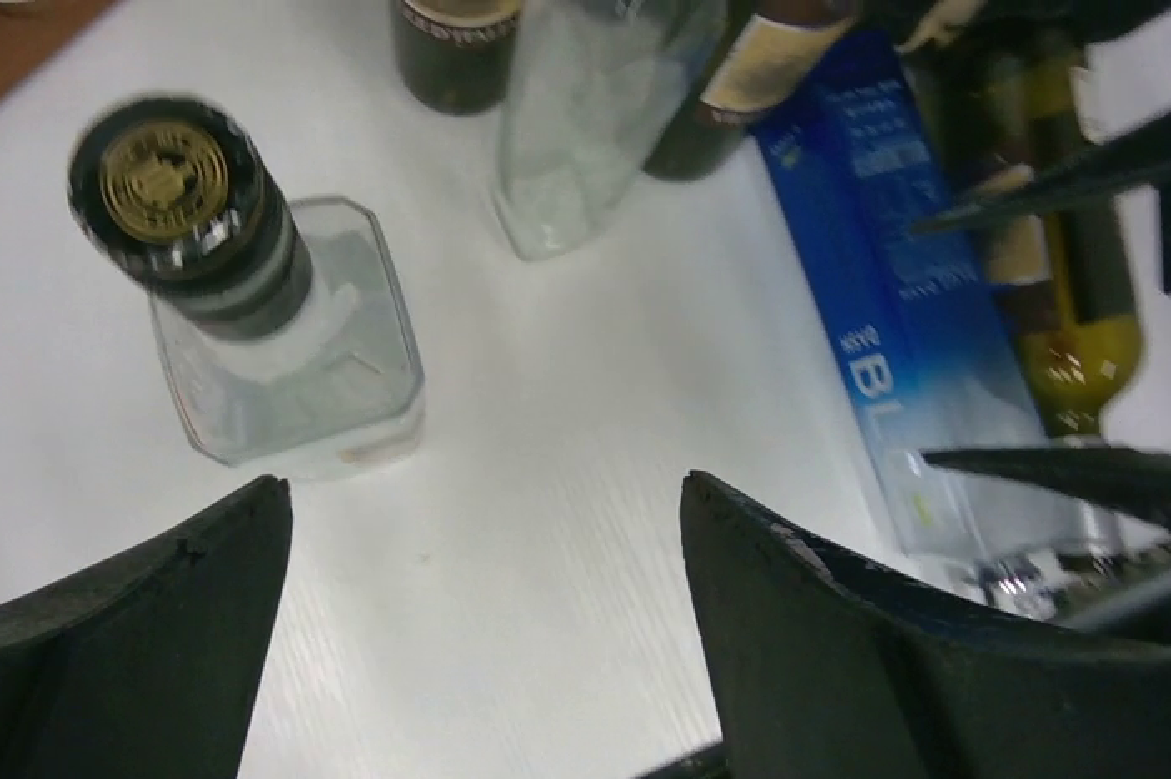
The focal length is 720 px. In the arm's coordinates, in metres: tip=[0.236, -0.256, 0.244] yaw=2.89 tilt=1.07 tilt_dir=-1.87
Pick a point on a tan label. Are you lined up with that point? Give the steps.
Tan label: at (778, 49)
Spot straight below the gripper: (448, 520)
Gap right in the picture ≈ 0.126 m
Gap up in the picture ≈ 0.181 m
Picture right, in the arm's axes = (cos(yaw), sin(yaw)) = (cos(2.89), sin(2.89)) = (-0.969, 0.249)
Picture up, in the arm's axes = (-sin(yaw), cos(yaw)) = (-0.249, -0.969)
Move = gap right × picture right + gap up × picture up = 0.126 × (-0.969, 0.249) + 0.181 × (-0.249, -0.969) = (-0.167, -0.144) m
Target = tip + move = (0.236, -0.256) + (-0.167, -0.144) = (0.069, -0.400) m
Length of the move = √((-0.167)² + (-0.144)²) = 0.221 m
Lined up (within 0.02 m)? 0.221 ≥ 0.02, so no
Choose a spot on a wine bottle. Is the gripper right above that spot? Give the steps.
Wine bottle: at (453, 34)
Spot straight below the gripper: (448, 520)
Gap right in the picture ≈ -0.002 m
Gap up in the picture ≈ 0.219 m
Picture right, in the arm's axes = (cos(yaw), sin(yaw)) = (cos(2.89), sin(2.89)) = (-0.969, 0.249)
Picture up, in the arm's axes = (-sin(yaw), cos(yaw)) = (-0.249, -0.969)
Move = gap right × picture right + gap up × picture up = -0.002 × (-0.969, 0.249) + 0.219 × (-0.249, -0.969) = (-0.053, -0.213) m
Target = tip + move = (0.236, -0.256) + (-0.053, -0.213) = (0.183, -0.469) m
Length of the move = √((-0.053)² + (-0.213)²) = 0.219 m
Lined up (within 0.02 m)? 0.219 ≥ 0.02, so no
